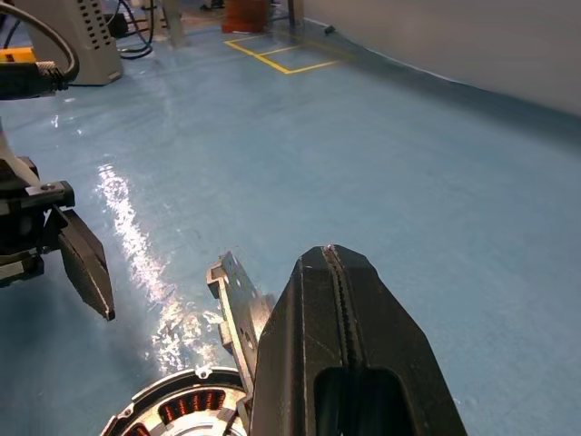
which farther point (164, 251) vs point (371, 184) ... point (371, 184)
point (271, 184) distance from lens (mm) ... 356
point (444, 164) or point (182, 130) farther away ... point (182, 130)
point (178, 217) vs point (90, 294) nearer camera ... point (90, 294)
